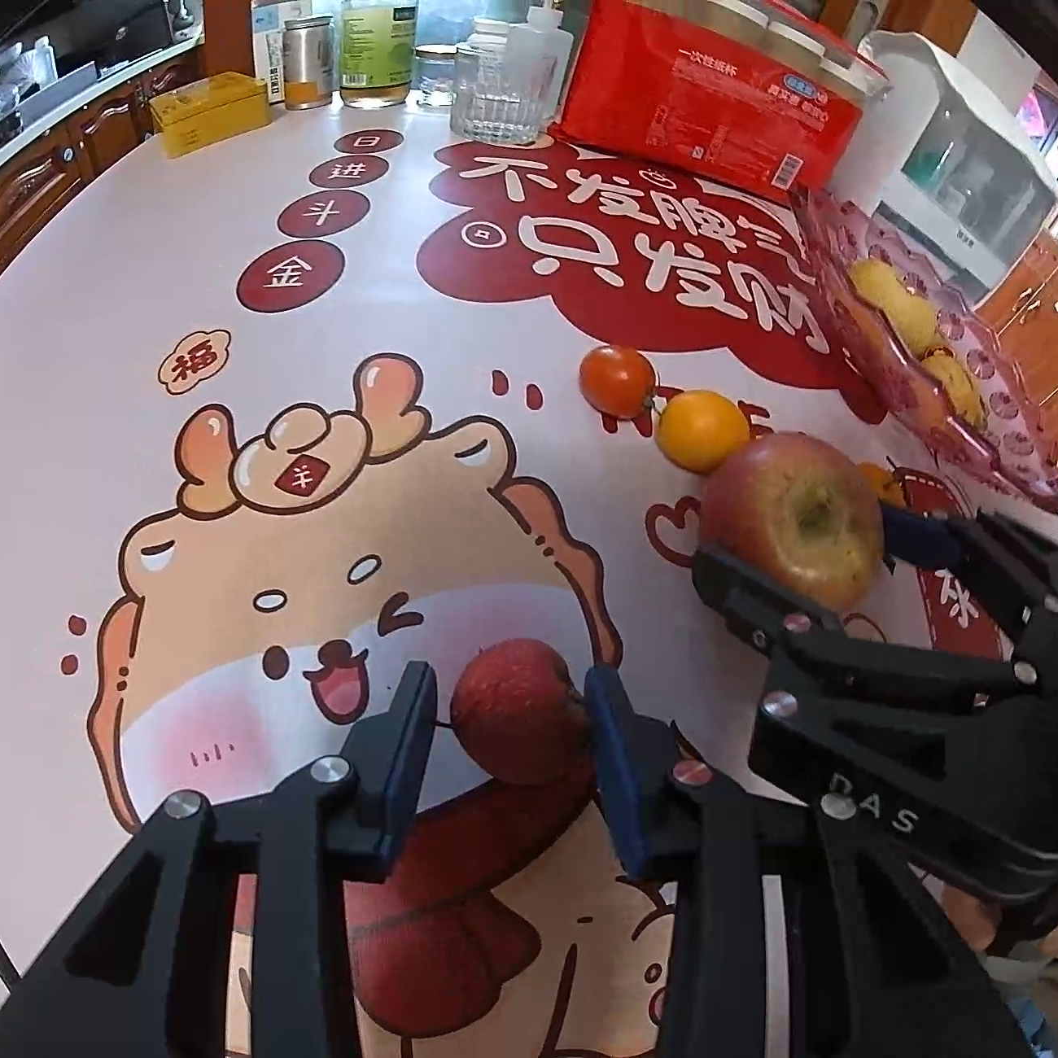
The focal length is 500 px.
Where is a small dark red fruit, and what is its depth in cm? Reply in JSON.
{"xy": [516, 717], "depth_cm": 9.6}
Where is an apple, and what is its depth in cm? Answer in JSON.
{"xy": [793, 517], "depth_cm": 12.5}
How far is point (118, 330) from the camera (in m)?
0.179
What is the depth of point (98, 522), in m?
0.142
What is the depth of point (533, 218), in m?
0.250
